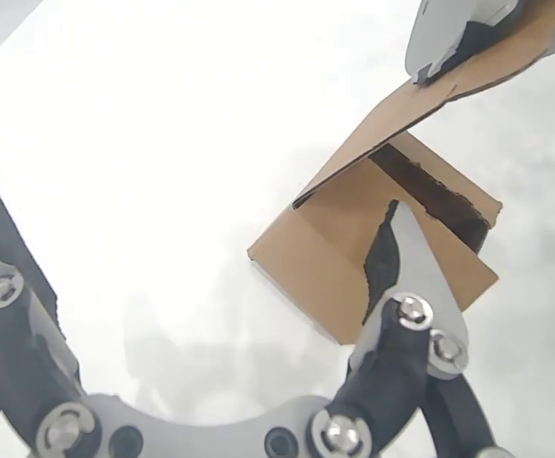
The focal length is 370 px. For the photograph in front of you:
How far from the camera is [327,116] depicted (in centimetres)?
30.8

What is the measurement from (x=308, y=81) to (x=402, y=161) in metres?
0.18

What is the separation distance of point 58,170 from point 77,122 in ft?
0.15

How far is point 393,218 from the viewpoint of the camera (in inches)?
5.01

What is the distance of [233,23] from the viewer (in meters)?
0.34

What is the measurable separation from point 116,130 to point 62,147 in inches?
1.74

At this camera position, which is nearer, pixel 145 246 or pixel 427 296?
pixel 427 296

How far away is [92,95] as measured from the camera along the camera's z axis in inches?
11.02

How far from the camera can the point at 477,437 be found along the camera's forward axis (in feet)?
0.24

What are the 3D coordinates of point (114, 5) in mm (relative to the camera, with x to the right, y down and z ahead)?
(-166, -231, 330)

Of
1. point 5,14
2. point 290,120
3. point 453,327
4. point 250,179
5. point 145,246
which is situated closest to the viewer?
point 453,327

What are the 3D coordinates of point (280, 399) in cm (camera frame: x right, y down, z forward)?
(0.1, 9.5, 21.7)

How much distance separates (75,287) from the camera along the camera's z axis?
218 mm

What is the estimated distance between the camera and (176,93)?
0.967 ft

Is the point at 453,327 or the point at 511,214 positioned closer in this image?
the point at 453,327

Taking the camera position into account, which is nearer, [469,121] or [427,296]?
[427,296]

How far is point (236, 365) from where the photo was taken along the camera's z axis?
0.721 ft

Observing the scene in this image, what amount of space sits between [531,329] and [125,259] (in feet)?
0.87

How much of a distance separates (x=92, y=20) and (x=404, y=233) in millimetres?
370

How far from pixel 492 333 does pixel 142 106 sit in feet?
0.97

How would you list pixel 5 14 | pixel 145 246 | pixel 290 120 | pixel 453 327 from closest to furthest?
pixel 453 327
pixel 145 246
pixel 290 120
pixel 5 14

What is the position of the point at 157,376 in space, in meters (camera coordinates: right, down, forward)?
(-0.069, 0.085, 0.209)

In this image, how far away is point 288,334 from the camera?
0.23m
